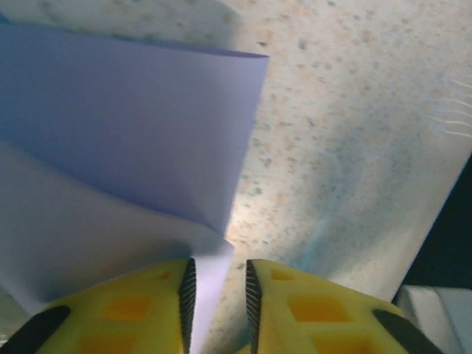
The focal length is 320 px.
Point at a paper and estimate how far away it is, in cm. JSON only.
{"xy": [53, 237], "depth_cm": 6.9}
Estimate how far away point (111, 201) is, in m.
0.07
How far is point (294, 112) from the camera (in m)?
0.12
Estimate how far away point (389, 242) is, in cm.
33.9
